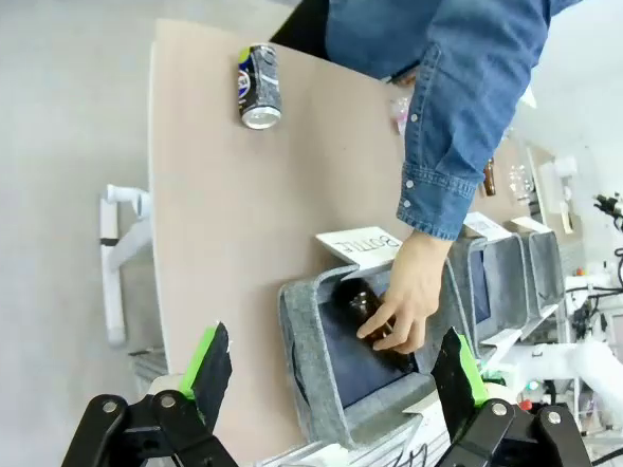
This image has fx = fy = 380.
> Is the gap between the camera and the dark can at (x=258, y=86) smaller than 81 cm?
yes
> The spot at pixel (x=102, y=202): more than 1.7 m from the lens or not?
no
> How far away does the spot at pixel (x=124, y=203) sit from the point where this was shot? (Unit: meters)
approx. 1.205 m
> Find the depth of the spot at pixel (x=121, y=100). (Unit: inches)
approx. 49.1 in
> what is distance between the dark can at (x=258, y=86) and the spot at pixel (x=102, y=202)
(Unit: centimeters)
approx. 92.0 cm
